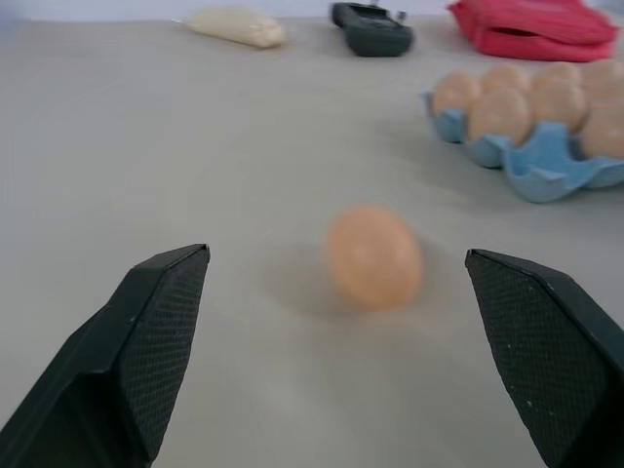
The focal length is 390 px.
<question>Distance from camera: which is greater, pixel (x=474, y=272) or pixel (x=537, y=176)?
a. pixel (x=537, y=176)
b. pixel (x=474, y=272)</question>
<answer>a. pixel (x=537, y=176)</answer>
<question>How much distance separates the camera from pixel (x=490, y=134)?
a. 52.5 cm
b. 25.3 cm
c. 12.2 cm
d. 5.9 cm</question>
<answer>b. 25.3 cm</answer>
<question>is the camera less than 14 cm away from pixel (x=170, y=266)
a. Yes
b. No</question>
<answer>a. Yes</answer>
